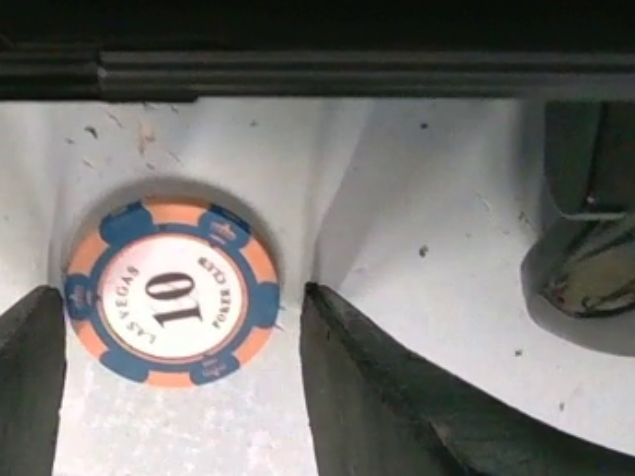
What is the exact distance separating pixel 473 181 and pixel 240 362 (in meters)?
0.06

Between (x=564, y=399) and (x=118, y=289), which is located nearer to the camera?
(x=118, y=289)

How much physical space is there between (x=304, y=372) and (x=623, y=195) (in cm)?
6.4

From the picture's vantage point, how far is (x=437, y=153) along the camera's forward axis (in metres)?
0.14

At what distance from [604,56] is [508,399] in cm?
9.9

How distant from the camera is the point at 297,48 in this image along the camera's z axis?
0.267 ft

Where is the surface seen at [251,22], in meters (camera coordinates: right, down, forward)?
(-0.007, -0.023, 0.082)

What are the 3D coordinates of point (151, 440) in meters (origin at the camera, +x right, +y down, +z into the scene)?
(-0.035, 0.043, 0.165)

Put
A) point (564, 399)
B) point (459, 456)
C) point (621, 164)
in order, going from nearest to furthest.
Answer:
point (459, 456) < point (621, 164) < point (564, 399)

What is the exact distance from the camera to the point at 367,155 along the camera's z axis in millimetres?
142

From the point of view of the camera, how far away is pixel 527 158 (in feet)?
0.48

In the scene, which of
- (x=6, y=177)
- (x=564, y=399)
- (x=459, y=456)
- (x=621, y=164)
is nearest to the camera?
(x=459, y=456)

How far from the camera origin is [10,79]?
77 mm

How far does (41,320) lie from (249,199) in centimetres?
4.3

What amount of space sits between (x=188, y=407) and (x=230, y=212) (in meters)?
0.04

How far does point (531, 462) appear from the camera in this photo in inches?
2.91

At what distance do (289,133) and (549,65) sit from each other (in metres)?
0.06

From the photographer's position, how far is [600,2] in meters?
0.09

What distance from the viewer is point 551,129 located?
10.7 cm

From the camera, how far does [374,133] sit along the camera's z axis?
0.461ft

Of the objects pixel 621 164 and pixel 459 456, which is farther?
pixel 621 164

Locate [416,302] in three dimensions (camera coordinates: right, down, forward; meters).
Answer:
(0.018, 0.012, 0.157)

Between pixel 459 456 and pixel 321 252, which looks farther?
pixel 321 252
